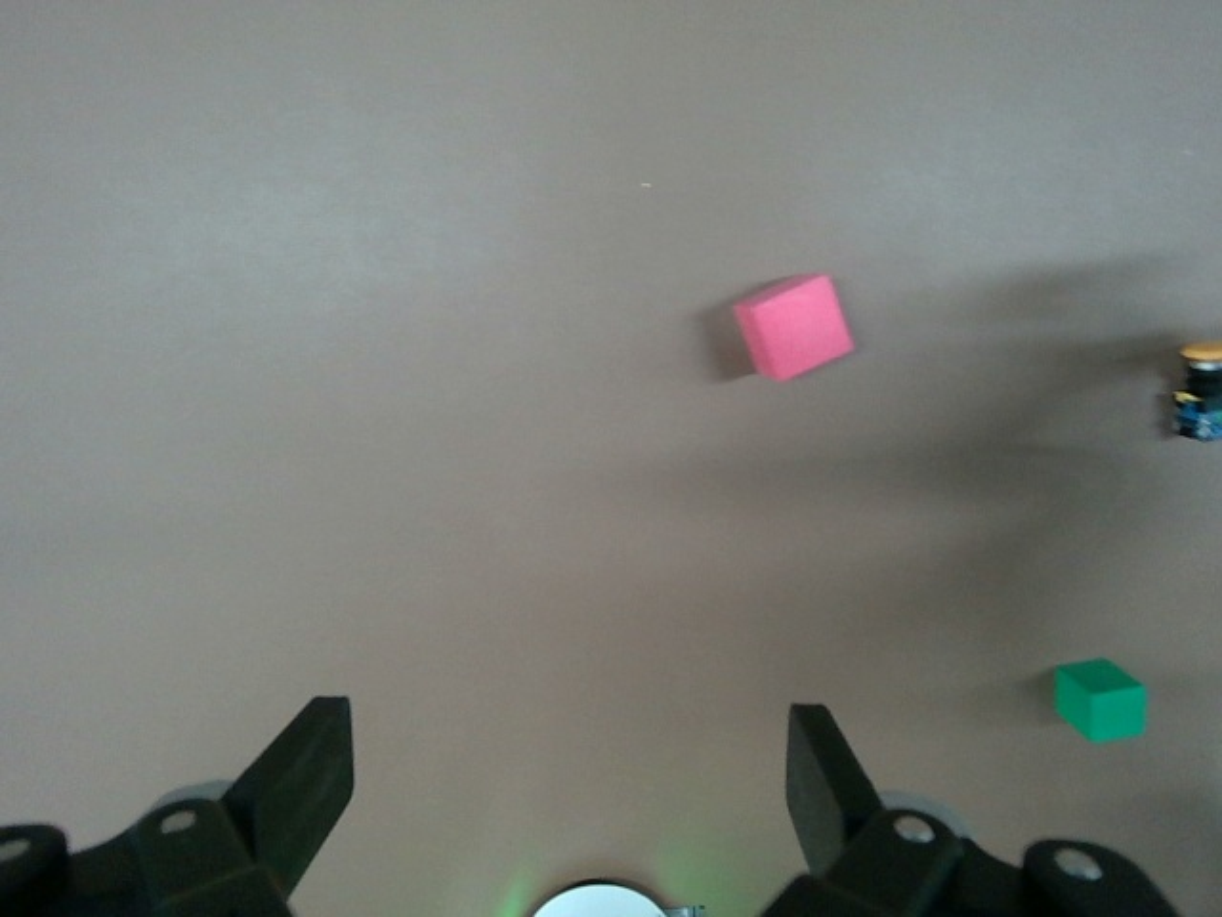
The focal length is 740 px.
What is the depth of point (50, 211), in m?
0.538
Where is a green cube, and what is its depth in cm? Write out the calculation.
Location: (1100, 698)
Endpoints: (1100, 660), (1100, 740)
Size in the image = 740 - 660 = 80 px
Real size ≈ 7.3 cm
Distance = focal length · real size / size in the image = 740 · 7.3 / 80 = 67.5 cm
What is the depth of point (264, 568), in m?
0.616
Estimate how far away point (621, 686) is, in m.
0.666
